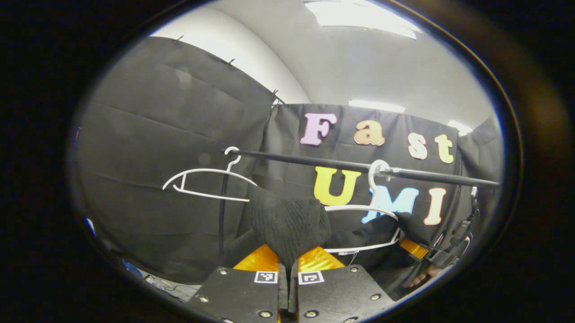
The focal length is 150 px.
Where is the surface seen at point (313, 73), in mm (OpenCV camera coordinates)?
(500, -1998, 2258)

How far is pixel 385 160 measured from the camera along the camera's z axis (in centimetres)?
89.3

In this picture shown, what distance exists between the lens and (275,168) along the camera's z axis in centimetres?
116.7

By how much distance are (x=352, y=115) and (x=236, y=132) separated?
1.023 m

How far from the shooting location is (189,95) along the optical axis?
2.392ft

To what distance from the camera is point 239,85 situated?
1098 mm

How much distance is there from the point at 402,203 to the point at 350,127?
803mm

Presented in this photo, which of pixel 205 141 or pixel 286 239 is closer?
pixel 286 239

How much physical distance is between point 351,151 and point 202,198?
1152 millimetres

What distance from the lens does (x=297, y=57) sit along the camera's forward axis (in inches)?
74.42

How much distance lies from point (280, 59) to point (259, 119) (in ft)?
6.238

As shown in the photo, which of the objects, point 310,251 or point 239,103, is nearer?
point 310,251

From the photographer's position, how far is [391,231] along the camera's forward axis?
21.6 centimetres

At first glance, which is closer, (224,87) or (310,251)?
(310,251)

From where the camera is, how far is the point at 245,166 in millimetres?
1160

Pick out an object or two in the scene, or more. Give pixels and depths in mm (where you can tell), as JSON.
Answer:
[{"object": "black knit garment", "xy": [287, 224]}, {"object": "black cloth wall", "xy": [157, 148]}, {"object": "dark upright post", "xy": [221, 215]}, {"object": "black rail", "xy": [315, 160], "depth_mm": 318}, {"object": "floor", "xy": [172, 285]}, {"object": "white hanger", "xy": [373, 211]}]

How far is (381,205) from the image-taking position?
778 mm

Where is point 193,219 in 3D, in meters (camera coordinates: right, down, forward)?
(-0.631, 0.422, 0.739)
